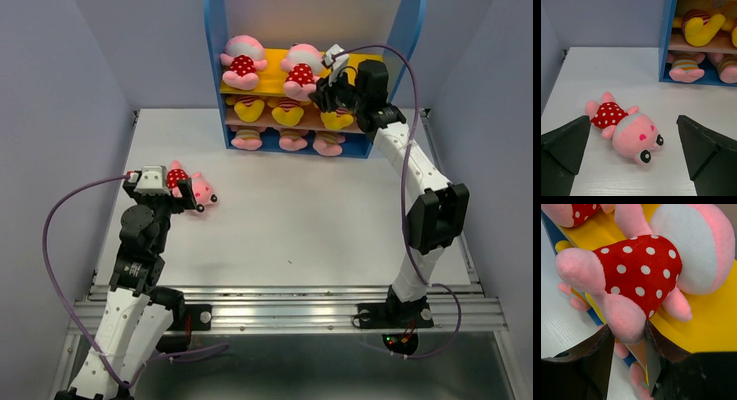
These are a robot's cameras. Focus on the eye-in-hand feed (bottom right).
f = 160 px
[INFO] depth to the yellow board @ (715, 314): 21.0 cm
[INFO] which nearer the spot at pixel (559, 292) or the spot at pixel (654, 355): the spot at pixel (654, 355)
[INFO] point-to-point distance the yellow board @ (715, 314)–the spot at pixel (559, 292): 43.5 cm
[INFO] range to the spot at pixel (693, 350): 18.2 cm
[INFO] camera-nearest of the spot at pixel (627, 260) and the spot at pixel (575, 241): the spot at pixel (627, 260)
